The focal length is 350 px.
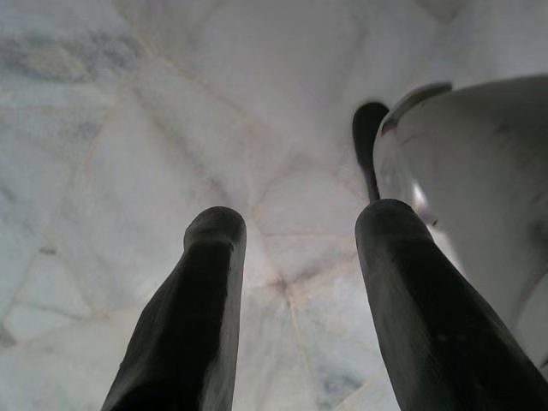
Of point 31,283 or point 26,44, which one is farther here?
point 31,283

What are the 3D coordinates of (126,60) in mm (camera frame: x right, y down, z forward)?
(-244, -234, 567)

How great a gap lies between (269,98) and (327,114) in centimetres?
9.6

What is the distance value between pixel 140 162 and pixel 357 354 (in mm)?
516

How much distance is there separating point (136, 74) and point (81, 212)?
263 mm

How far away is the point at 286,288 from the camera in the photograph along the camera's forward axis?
0.623m

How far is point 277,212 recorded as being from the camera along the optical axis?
596 millimetres

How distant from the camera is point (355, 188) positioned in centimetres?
57.6

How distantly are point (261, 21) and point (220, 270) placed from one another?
557mm

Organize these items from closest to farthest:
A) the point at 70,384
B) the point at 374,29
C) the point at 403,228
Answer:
the point at 403,228
the point at 374,29
the point at 70,384

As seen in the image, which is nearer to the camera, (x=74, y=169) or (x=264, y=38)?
(x=264, y=38)

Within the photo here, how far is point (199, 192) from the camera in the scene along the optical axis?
59.8 centimetres

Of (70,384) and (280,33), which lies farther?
(70,384)

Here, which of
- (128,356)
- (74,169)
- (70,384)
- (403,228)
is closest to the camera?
(128,356)

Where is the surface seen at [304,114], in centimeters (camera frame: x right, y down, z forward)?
(4.6, -14.3, 55.8)

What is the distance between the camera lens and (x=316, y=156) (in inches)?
22.49

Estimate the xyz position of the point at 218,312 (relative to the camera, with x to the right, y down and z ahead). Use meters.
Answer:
(-0.010, 0.019, 0.062)

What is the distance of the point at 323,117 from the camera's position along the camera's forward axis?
558 millimetres

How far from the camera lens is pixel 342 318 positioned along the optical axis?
625 mm

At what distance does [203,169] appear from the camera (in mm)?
589

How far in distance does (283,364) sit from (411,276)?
0.654m

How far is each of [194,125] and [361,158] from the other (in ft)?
0.911

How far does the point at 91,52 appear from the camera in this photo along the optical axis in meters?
0.571
